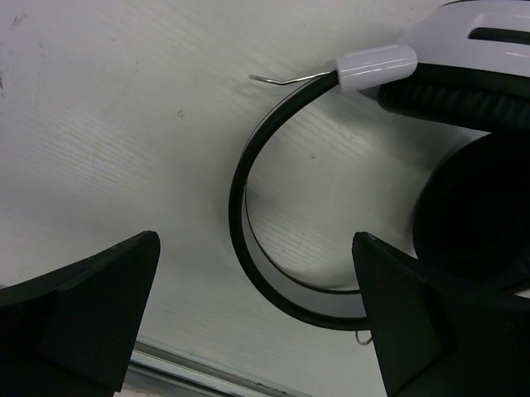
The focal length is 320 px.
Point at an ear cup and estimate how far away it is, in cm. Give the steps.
Position in the image: (477, 99)
Edges: (452, 124), (460, 68)
Span in the image = √((460 - 452)² + (124 - 68)²) = 57 px
Real span ≈ 2.4 cm
Distance from the camera = focal length × real span / span in the image = 320 × 2.4 / 57 = 13.5 cm
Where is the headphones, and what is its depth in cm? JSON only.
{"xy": [457, 70], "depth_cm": 14.1}
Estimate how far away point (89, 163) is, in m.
0.194
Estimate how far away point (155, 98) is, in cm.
19.2
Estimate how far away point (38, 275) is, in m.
0.206
